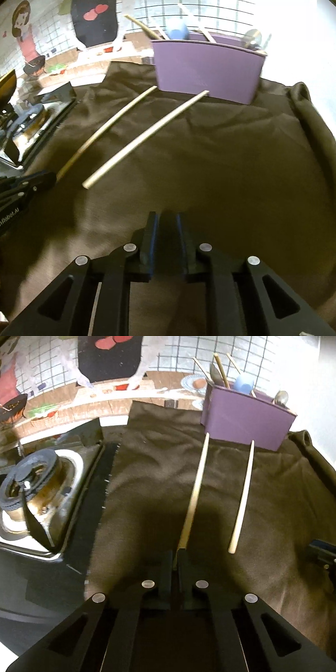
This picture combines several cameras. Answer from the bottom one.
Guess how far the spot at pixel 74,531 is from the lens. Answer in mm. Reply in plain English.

That's 143 millimeters.

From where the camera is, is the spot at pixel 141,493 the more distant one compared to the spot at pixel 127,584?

Yes

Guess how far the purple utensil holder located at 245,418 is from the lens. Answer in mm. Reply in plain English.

The camera is 233 millimeters from the purple utensil holder located at 245,418.

